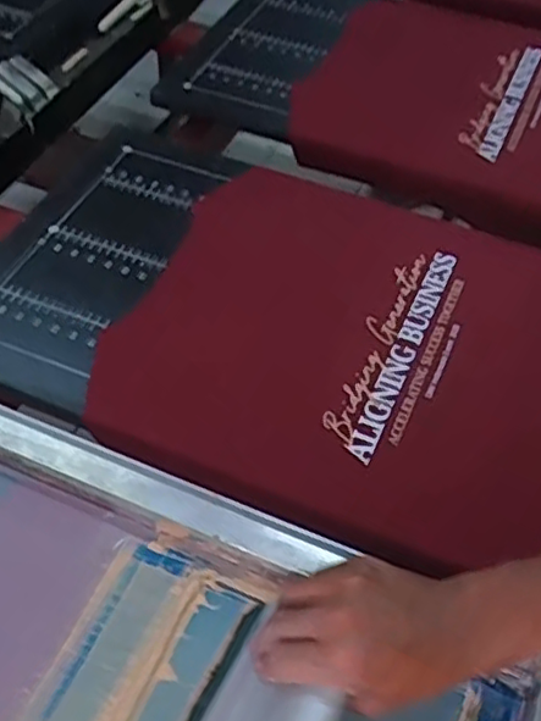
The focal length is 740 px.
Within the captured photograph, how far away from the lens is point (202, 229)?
791 mm

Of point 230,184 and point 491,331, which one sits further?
point 230,184

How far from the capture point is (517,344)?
70.1cm

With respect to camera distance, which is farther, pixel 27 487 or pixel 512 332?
pixel 512 332

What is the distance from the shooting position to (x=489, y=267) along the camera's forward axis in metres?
0.761

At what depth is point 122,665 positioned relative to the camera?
500 millimetres

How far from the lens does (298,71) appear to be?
1008 millimetres

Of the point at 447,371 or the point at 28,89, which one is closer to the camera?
the point at 447,371

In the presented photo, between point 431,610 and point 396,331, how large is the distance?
349 millimetres

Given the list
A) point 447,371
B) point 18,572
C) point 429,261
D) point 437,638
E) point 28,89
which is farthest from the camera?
point 28,89

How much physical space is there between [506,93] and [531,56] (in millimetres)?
65

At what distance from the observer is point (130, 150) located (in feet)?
2.866

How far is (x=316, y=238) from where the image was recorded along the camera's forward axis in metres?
0.776

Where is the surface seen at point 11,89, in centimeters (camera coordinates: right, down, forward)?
(-30.3, -31.4, 89.1)

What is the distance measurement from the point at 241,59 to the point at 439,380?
0.542 m

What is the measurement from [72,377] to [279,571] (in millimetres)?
260

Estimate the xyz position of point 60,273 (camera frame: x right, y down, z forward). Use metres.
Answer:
(-0.210, -0.086, 0.748)

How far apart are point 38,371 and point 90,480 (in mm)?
148

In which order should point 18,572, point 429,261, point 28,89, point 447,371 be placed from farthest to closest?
point 28,89, point 429,261, point 447,371, point 18,572

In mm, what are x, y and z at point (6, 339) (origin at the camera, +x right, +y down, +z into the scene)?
(-245, -19, 687)

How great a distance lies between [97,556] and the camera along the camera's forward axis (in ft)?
1.809

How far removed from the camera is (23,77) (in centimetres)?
89.6

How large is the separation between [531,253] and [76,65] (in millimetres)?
606
